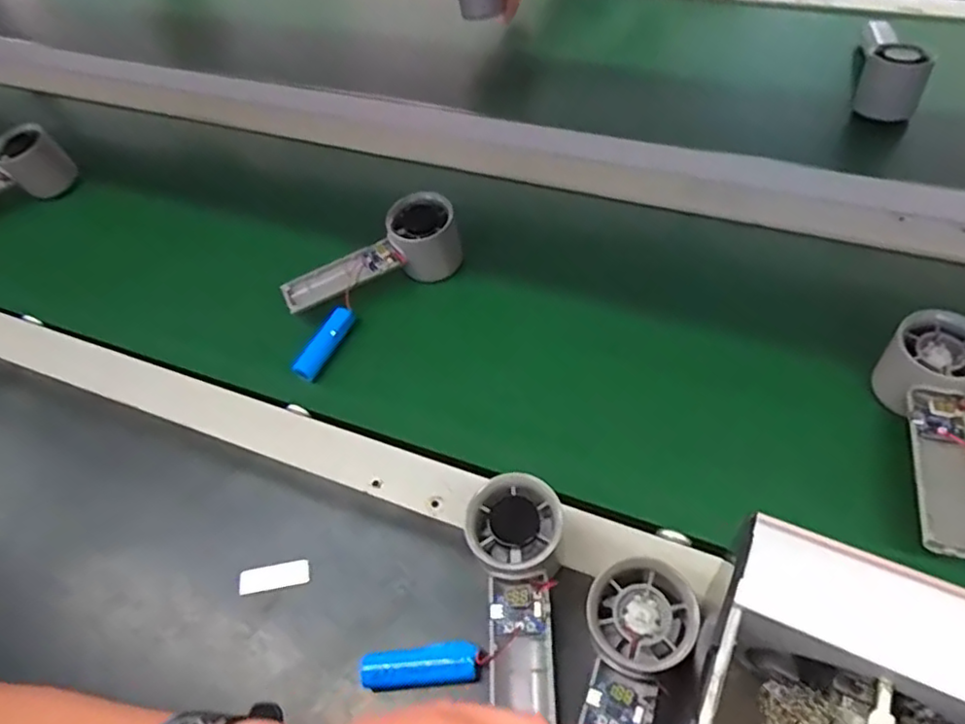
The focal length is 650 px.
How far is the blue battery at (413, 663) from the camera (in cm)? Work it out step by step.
Opposite edges: (358, 671), (481, 658)
Real span ≈ 7.2 cm
Span in pixels = √((481 − 358)² + (671 − 658)²) = 124 px
Distance from the camera = focal length × real span ÷ span in pixels = 650 × 7.2 ÷ 124 = 37.7 cm
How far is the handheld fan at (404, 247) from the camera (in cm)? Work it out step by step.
Opposite edges: (279, 288), (462, 246)
Real span ≈ 16.2 cm
Span in pixels = √((462 − 279)² + (288 − 246)²) = 188 px
Distance from the camera = focal length × real span ÷ span in pixels = 650 × 16.2 ÷ 188 = 56.0 cm
